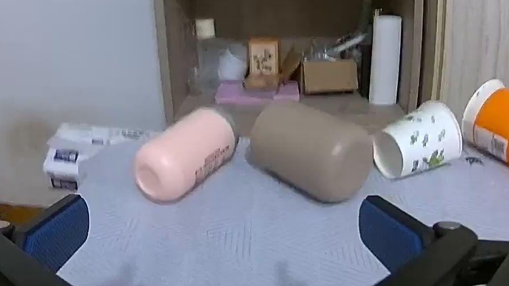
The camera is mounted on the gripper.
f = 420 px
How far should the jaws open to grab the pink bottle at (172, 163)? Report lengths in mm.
59 mm.
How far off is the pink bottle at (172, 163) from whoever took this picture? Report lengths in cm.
37.2 cm.
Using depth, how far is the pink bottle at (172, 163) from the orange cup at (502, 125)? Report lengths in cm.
35.5 cm.
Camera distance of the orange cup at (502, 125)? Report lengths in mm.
389 mm.
